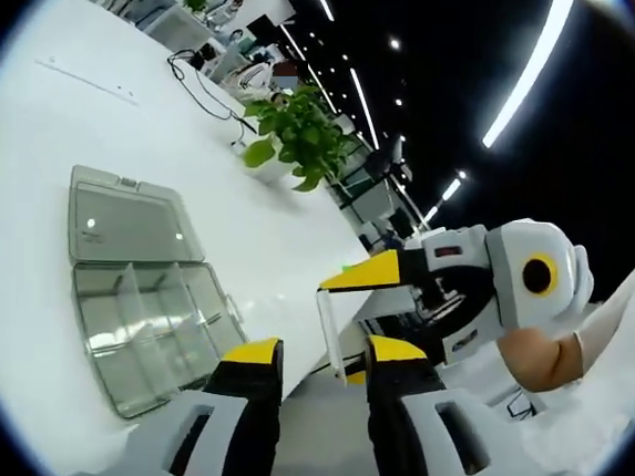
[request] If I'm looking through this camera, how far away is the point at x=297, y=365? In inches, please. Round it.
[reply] Approximately 13 inches.
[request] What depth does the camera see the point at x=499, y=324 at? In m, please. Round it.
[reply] Approximately 0.13 meters.
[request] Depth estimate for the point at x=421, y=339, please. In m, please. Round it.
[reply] Approximately 0.12 meters.
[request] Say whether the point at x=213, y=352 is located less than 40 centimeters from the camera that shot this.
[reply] Yes.
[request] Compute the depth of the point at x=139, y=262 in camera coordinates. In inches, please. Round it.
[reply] Approximately 6 inches.
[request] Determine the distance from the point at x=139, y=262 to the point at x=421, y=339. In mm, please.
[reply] Approximately 227 millimeters.
